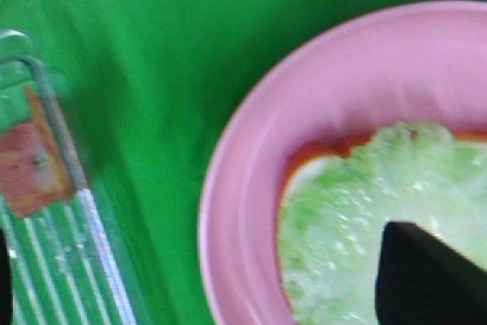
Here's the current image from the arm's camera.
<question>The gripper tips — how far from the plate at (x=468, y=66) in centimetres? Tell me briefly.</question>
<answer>About 19.0 cm from the plate.</answer>
